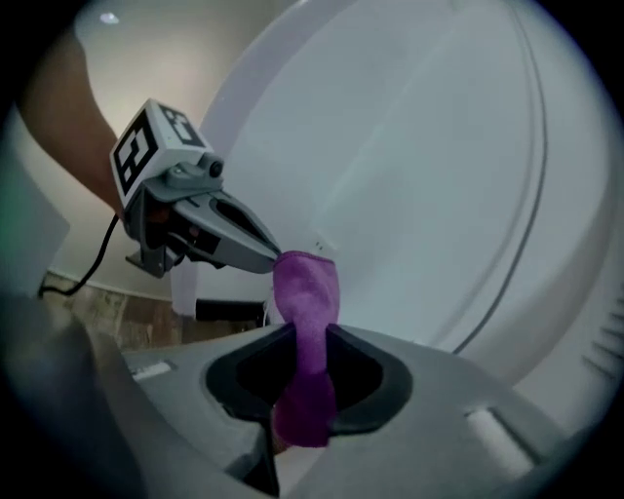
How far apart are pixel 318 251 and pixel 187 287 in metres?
0.428

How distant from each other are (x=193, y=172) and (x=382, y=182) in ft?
0.904

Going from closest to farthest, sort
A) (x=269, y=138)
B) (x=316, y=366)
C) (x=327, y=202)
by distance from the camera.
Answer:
(x=316, y=366)
(x=269, y=138)
(x=327, y=202)

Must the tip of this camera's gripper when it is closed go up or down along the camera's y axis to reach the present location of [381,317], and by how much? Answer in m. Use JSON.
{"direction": "down", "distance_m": 0.048}

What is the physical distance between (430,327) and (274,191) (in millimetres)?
351

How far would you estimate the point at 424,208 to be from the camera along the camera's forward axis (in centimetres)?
17.6

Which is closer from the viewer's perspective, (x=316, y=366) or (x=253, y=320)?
(x=316, y=366)

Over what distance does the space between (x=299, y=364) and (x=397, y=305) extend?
0.159 metres

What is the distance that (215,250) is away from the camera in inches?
4.11

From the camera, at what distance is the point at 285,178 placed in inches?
11.31

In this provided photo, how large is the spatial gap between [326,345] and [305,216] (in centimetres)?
29.9

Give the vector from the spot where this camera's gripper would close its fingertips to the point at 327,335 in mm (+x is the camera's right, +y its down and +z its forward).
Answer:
(17, 8, -13)

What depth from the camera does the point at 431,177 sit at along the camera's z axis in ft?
0.557

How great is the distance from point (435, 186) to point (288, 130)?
273 millimetres

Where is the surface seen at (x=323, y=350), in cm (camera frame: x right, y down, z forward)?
(0.7, 7.1, 9.1)

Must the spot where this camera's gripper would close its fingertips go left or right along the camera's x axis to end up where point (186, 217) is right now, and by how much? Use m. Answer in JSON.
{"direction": "left", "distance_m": 0.087}

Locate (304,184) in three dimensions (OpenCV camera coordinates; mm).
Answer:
(-19, -142, 307)

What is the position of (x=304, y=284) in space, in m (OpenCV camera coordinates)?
(-0.007, 0.027, 0.111)

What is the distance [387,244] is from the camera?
21.4cm

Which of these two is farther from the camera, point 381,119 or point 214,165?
point 381,119

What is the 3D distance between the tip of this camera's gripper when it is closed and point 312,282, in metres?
0.029

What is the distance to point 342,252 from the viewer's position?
0.282 m

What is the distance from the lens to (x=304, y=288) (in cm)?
10.9

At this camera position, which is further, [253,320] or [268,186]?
[253,320]

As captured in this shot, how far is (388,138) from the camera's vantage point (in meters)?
0.241

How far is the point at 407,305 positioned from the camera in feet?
0.563

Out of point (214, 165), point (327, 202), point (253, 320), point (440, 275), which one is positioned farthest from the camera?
point (253, 320)
